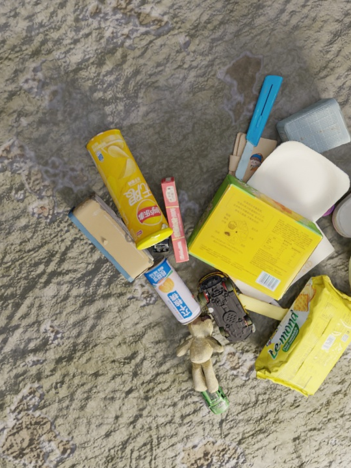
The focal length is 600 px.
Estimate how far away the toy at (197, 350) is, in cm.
118.8
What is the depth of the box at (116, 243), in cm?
109.8
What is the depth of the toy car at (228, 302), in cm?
115.9
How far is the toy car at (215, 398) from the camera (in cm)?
123.4
